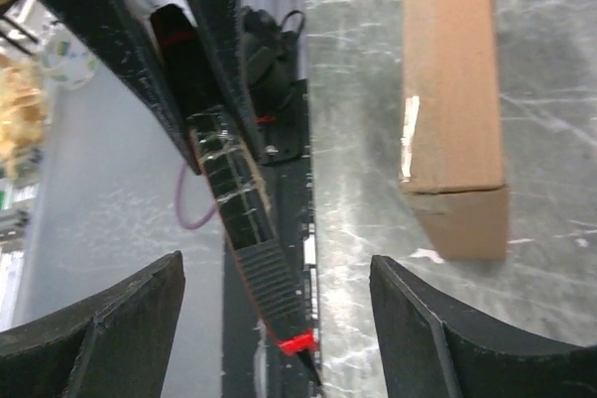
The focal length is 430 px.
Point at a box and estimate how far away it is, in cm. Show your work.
Pixel: (454, 188)
Opposite edges: (404, 117), (500, 117)
Span in the image = 500 - 404 = 96 px
True span ≈ 5.8 cm
Distance = focal length * true span / span in the image = 430 * 5.8 / 96 = 26.0 cm
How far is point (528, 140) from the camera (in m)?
0.43
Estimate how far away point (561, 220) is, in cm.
39.5
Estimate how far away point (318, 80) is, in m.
0.56
